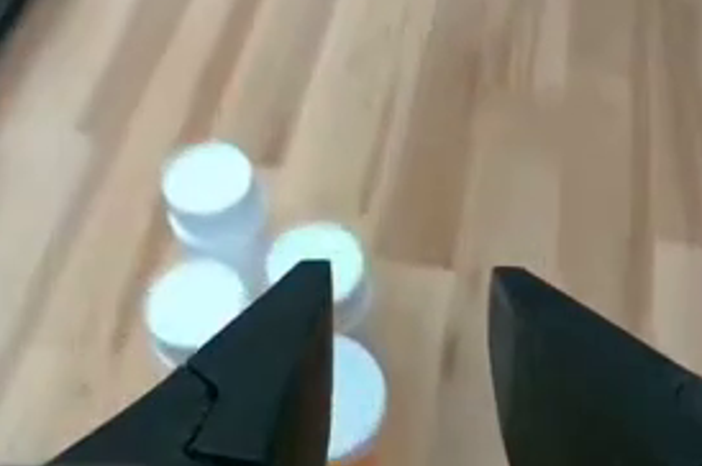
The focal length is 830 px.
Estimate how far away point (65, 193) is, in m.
0.419
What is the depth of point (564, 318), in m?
0.088
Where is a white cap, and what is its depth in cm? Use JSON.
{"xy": [359, 380], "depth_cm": 27.6}
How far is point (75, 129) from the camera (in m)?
0.447
